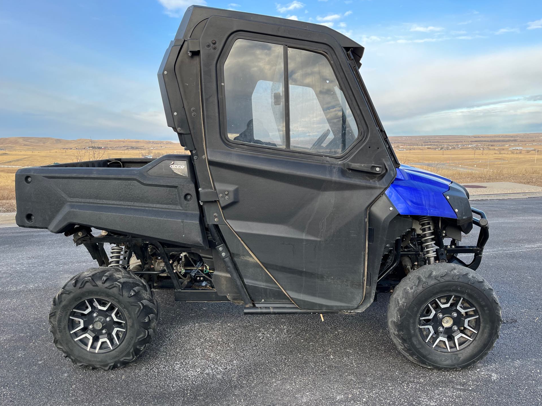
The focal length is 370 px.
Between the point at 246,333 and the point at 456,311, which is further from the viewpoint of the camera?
the point at 246,333

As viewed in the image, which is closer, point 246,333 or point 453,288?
point 453,288

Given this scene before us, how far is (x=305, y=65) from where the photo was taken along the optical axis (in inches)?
115

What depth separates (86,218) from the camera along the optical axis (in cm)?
310

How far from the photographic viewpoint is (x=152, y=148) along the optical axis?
213ft

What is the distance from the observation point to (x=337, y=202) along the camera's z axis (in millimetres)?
2955

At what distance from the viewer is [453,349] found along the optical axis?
3.10 m

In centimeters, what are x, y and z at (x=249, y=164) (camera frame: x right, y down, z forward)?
(-17, -30, 289)

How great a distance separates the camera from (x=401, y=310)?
3.04 m

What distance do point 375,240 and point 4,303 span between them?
437 cm

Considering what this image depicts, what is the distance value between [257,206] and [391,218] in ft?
3.54

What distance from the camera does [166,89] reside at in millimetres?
2894

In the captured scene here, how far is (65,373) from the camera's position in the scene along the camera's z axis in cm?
306

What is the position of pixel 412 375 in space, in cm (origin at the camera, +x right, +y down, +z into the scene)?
(115, 140, 301)

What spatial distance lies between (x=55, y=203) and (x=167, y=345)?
162cm

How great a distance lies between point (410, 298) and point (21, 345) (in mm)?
3567

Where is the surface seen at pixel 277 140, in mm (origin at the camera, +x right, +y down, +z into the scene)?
(55, -500, 2935)

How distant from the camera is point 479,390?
110 inches

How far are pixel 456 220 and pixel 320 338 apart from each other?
5.49 ft

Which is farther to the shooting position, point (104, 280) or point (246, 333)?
point (246, 333)

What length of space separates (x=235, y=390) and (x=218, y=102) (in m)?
2.22
